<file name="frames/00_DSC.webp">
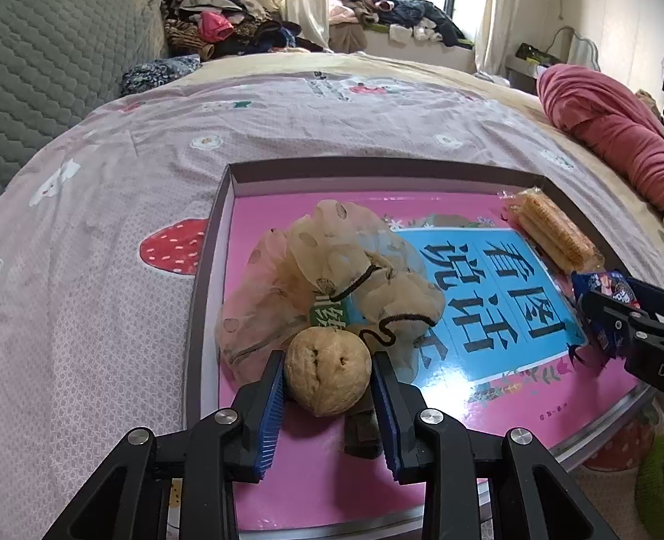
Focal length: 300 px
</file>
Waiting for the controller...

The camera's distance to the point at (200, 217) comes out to 203 mm.
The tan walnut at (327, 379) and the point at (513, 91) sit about 1543 mm from each other.
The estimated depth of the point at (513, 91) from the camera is 1034 mm.
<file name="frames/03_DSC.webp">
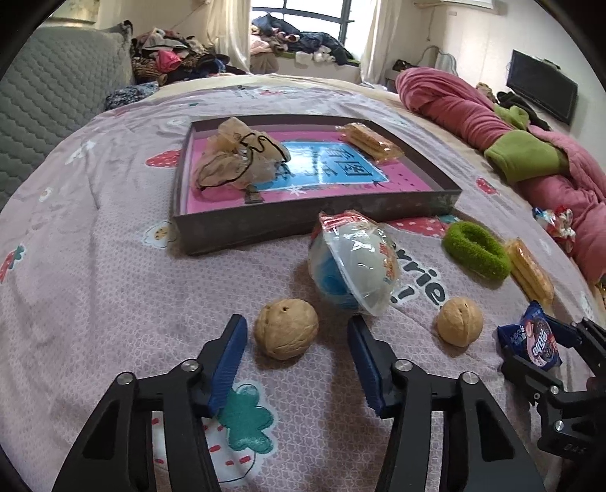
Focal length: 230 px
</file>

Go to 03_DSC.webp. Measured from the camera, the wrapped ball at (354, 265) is 112 mm away.
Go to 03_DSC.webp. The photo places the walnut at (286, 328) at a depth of 105 mm.
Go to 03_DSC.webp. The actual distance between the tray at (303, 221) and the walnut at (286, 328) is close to 96 mm.
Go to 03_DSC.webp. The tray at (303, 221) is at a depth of 179 mm.
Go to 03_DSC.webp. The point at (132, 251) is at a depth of 148 mm.
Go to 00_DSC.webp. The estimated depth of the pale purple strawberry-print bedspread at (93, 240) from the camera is 179 mm.
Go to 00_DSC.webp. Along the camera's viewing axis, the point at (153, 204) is 209 mm out.
